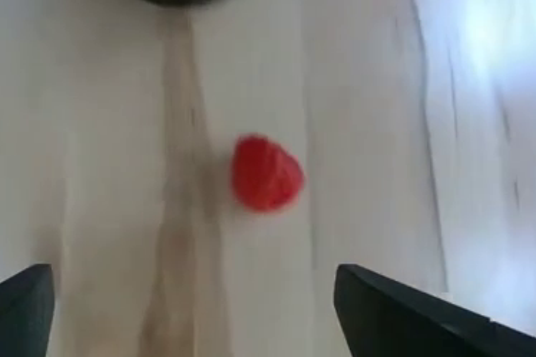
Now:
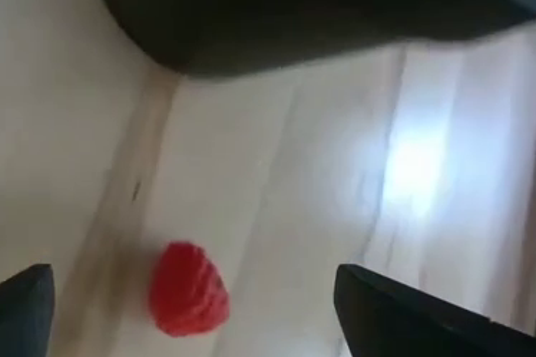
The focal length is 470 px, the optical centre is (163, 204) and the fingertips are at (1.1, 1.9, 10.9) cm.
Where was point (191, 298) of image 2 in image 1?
[268, 177]
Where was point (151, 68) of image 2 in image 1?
[158, 12]
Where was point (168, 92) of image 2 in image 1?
[184, 27]
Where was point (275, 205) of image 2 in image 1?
[320, 76]
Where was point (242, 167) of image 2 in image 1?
[275, 58]
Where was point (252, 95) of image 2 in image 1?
out of view
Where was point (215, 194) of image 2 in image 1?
[260, 90]
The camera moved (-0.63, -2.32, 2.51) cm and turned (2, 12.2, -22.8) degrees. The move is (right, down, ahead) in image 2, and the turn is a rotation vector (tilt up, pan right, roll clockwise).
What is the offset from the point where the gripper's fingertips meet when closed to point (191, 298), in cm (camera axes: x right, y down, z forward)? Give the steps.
Same point in image 1: (268, 177)
Lens distortion: small
Without the rotation = (268, 177) rotated by (-2, -12.2, 22.8) degrees = (168, 216)
Disparity in y = 216 - 298 = -82 px
Pixels from centre = 216 - 204 = 12 px
Depth = (focal length · move down - pixels from centre · move ahead) / disparity = (470 · (-2.32) - 12 · 2.51) / (-82) = (-1090.4 - 30.12) / (-82) = -1120.52 / (-82) = 13.7 cm
Right of the camera = (x - centre x) · depth / focal length = (191 - 163) · 13.7 / 470 = 0.8 cm
Down from the camera = (y - centre y) · depth / focal length = (298 - 204) · 13.7 / 470 = 2.7 cm
Offset = (right, down, depth) - fingertips = (0.8, 2.7, 13.7) - (1.1, 1.9, 10.9) = (-0.3, 0.8, 2.8) cm
Would closing now pinch that exact spot? no
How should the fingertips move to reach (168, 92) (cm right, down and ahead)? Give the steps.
Same point in image 1: (184, 27)
Lens distortion: small
Without the rotation = (184, 27) rotated by (-2, -12.2, 22.8) degrees = (150, 48)
Disparity in y = 48 - 92 = -44 px
Pixels from centre = 48 - 204 = -156 px
Depth = (focal length · move down - pixels from centre · move ahead) / disparity = (470 · (-2.32) - (-156) · 2.51) / (-44) = (-1090.4 - (-391.56)) / (-44) = -698.84 / (-44) = 15.9 cm
Right of the camera = (x - centre x) · depth / focal length = (168 - 163) · 15.9 / 470 = 0.2 cm
Down from the camera = (y - centre y) · depth / focal length = (92 - 204) · 15.9 / 470 = -3.8 cm
Offset = (right, down, depth) - fingertips = (0.2, -3.8, 15.9) - (1.1, 1.9, 10.9) = (-0.9, -5.7, 5.0) cm
Would closing now pinch that exact spot? no
